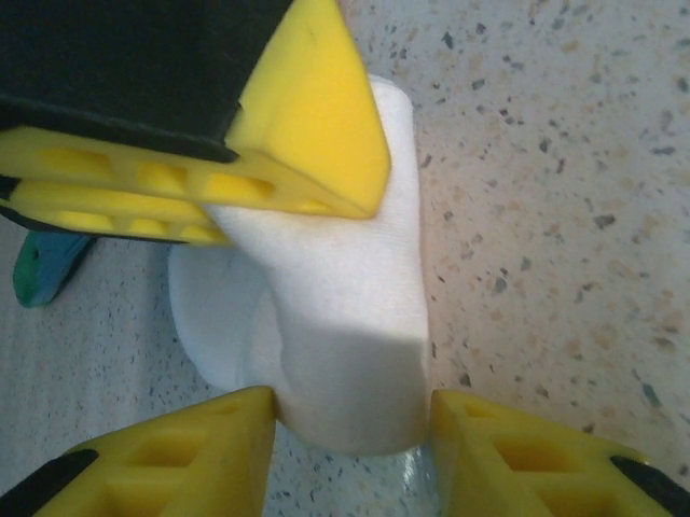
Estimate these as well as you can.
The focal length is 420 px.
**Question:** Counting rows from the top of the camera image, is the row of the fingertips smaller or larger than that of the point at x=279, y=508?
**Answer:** smaller

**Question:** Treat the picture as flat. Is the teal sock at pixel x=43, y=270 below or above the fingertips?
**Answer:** above

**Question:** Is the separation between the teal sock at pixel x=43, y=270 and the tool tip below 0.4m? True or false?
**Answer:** true

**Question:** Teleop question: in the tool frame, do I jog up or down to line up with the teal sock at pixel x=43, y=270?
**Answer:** down

